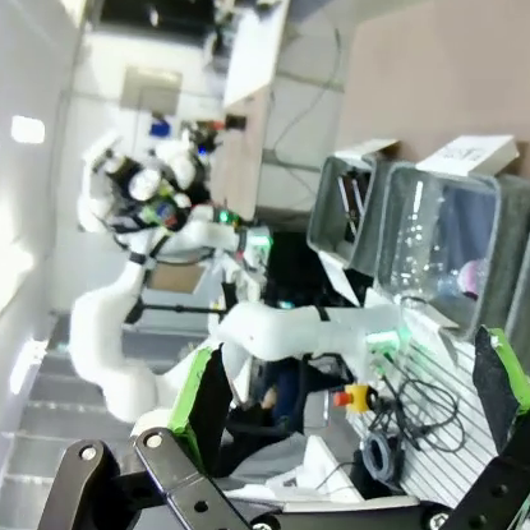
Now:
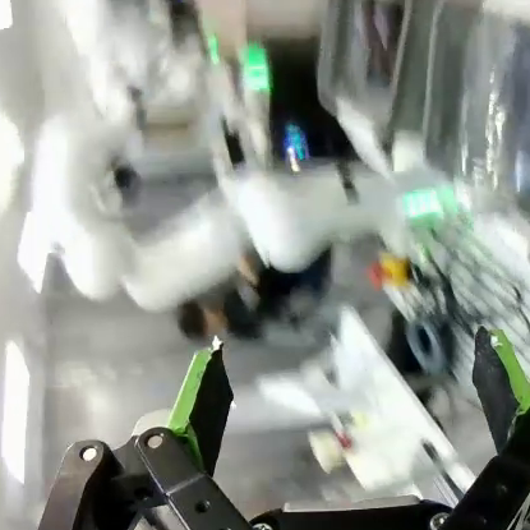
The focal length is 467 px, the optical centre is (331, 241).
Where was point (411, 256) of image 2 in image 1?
[370, 381]
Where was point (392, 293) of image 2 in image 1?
[353, 420]
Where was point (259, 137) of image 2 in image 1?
[254, 289]
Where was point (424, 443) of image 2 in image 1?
out of view
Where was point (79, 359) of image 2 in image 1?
[46, 472]
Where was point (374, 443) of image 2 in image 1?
out of view
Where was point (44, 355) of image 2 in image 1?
[11, 459]
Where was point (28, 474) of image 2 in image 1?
out of view
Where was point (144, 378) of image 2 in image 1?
hidden
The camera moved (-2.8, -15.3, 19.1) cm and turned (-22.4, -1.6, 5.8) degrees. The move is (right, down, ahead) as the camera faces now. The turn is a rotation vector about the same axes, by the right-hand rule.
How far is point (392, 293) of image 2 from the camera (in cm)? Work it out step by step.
Match in image 1: (353, 420)
Lens distortion: too large to triangulate
Depth ≈ 118.2 cm
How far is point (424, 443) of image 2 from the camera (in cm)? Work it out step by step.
Match in image 1: out of view, so can't triangulate
Depth ≈ 94.3 cm
